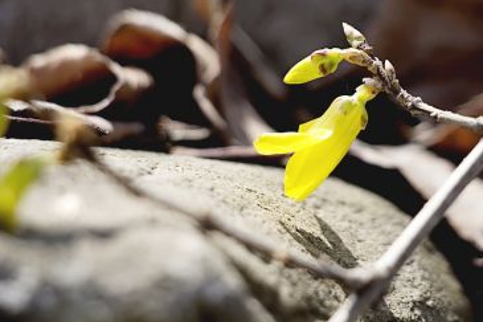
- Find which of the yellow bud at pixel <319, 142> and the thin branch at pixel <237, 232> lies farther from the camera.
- the yellow bud
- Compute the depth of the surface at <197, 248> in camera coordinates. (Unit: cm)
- 19.1 cm
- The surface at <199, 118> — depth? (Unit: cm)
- 29.6 cm
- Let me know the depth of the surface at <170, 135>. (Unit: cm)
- 28.1 cm
